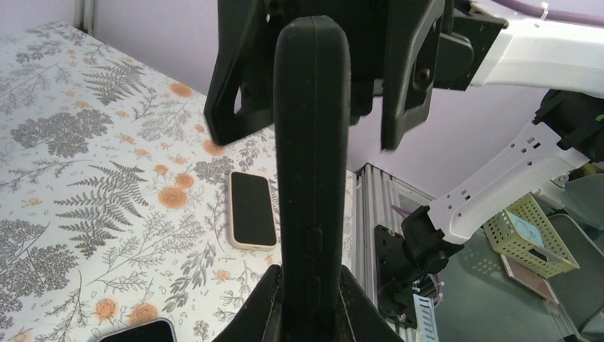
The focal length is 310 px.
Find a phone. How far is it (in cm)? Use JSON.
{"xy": [252, 234], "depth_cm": 47.2}
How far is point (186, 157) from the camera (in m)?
0.532
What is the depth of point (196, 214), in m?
0.463
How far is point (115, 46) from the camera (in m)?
0.702
